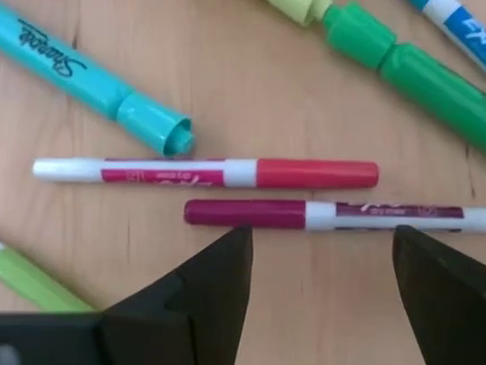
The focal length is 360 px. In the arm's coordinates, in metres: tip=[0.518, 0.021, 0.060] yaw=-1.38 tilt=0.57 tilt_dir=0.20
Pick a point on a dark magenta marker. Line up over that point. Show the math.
Dark magenta marker: at (360, 217)
Going straight down, the gripper lands at: (312, 256)
Offset right in the picture ≈ 0.019 m
Offset up in the picture ≈ 0.016 m
Picture right, in the arm's axes = (cos(yaw), sin(yaw)) = (cos(-1.38), sin(-1.38)) = (0.190, -0.982)
Picture up, in the arm's axes = (-sin(yaw), cos(yaw)) = (0.982, 0.190)
Move = offset right × picture right + offset up × picture up = 0.019 × (0.190, -0.982) + 0.016 × (0.982, 0.190) = (0.019, -0.016) m
Goal = tip + move = (0.518, 0.021) + (0.019, -0.016) = (0.537, 0.005) m
Distance to move = √(0.019² + (-0.016)²) = 0.025 m
Lined up already (within 0.02 m)? 0.025 ≥ 0.02, so no
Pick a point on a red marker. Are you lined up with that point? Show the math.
Red marker: at (204, 171)
Going straight down, the gripper lands at: (312, 256)
Offset right in the picture ≈ -0.043 m
Offset up in the picture ≈ 0.033 m
Picture right, in the arm's axes = (cos(yaw), sin(yaw)) = (cos(-1.38), sin(-1.38)) = (0.190, -0.982)
Picture up, in the arm's axes = (-sin(yaw), cos(yaw)) = (0.982, 0.190)
Move = offset right × picture right + offset up × picture up = -0.043 × (0.190, -0.982) + 0.033 × (0.982, 0.190) = (0.024, 0.048) m
Goal = tip + move = (0.518, 0.021) + (0.024, 0.048) = (0.542, 0.069) m
Distance to move = √(0.024² + 0.048²) = 0.054 m
Lined up (within 0.02 m)? 0.054 ≥ 0.02, so no
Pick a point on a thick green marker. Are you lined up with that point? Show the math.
Thick green marker: at (467, 112)
Going straight down, the gripper lands at: (312, 256)
Offset right in the picture ≈ 0.062 m
Offset up in the picture ≈ 0.055 m
Picture right, in the arm's axes = (cos(yaw), sin(yaw)) = (cos(-1.38), sin(-1.38)) = (0.190, -0.982)
Picture up, in the arm's axes = (-sin(yaw), cos(yaw)) = (0.982, 0.190)
Move = offset right × picture right + offset up × picture up = 0.062 × (0.190, -0.982) + 0.055 × (0.982, 0.190) = (0.066, -0.050) m
Goal = tip + move = (0.518, 0.021) + (0.066, -0.050) = (0.584, -0.029) m
Distance to move = √(0.066² + (-0.050)²) = 0.083 m
Lined up (within 0.02 m)? 0.083 ≥ 0.02, so no
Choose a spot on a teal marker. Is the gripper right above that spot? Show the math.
Teal marker: at (76, 69)
Going straight down, the gripper lands at: (312, 256)
Offset right in the picture ≈ -0.090 m
Offset up in the picture ≈ 0.069 m
Picture right, in the arm's axes = (cos(yaw), sin(yaw)) = (cos(-1.38), sin(-1.38)) = (0.190, -0.982)
Picture up, in the arm's axes = (-sin(yaw), cos(yaw)) = (0.982, 0.190)
Move = offset right × picture right + offset up × picture up = -0.090 × (0.190, -0.982) + 0.069 × (0.982, 0.190) = (0.051, 0.101) m
Goal = tip + move = (0.518, 0.021) + (0.051, 0.101) = (0.569, 0.122) m
Distance to move = √(0.051² + 0.101²) = 0.113 m
Lined up (within 0.02 m)? 0.113 ≥ 0.02, so no
